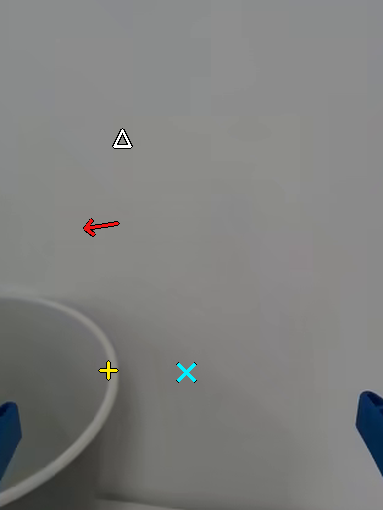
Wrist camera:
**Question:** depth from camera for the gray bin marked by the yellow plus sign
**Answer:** Around 32.0 centimetres.

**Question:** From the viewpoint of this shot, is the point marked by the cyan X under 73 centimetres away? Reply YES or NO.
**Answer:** YES.

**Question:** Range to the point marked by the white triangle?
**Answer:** 31.8 centimetres or so.

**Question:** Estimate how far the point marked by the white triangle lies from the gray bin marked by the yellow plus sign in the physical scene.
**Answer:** Straight line: 15.4 centimetres.

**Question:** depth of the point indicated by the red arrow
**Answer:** It's roughly 35.1 centimetres from the lens.

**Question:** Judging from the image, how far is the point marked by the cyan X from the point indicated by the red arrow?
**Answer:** Around 14.9 centimetres, point to point.

